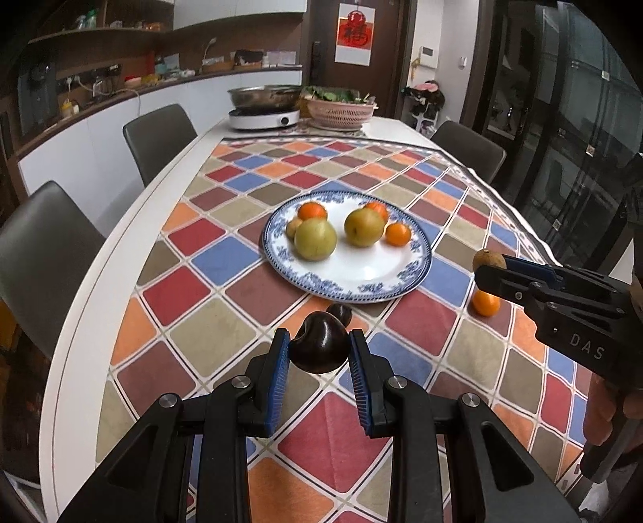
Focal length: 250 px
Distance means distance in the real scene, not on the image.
The distance from the spot at <303, 207> to the spot at <447, 88> is 2.22 m.
The additional distance from the camera to the spot at <425, 168>, beyond the spot at <250, 218>, is 0.21 m.
By my estimate, the spot at <447, 88> is 1.48 m from the camera.
